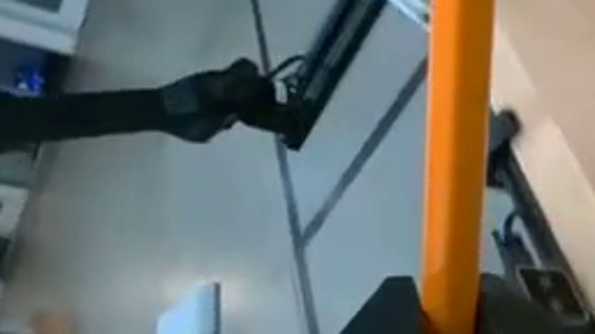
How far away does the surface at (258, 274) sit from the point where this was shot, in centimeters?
310.4 cm.

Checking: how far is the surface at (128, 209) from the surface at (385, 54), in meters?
3.125 m.

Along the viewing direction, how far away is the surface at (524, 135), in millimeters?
552 mm.

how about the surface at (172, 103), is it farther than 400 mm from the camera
Yes.

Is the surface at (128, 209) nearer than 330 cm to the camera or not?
No.

